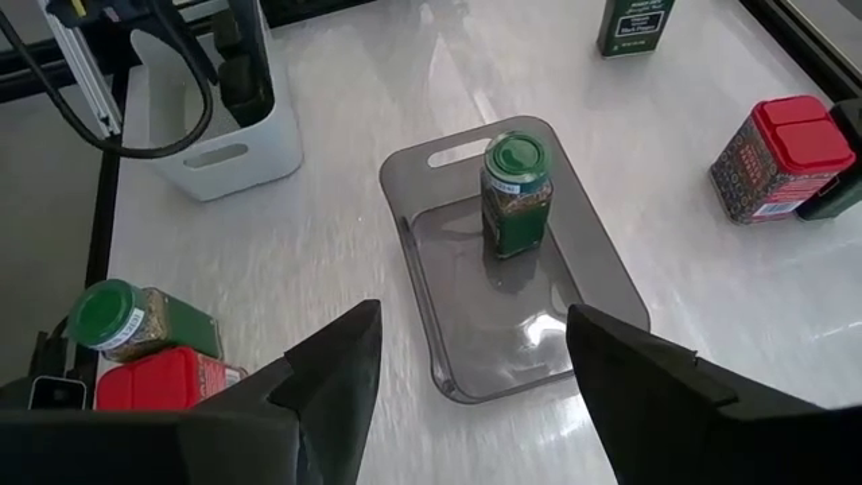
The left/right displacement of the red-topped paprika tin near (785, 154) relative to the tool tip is 0.24 m to the right.
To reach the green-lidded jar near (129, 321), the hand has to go left.
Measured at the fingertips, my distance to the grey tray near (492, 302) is 0.26 m.
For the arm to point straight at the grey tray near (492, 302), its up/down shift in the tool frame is 0.12 m down.
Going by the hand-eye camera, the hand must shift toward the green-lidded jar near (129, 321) down.
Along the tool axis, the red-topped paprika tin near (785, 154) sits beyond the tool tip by 0.21 m.
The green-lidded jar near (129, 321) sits 0.28 m from the camera.
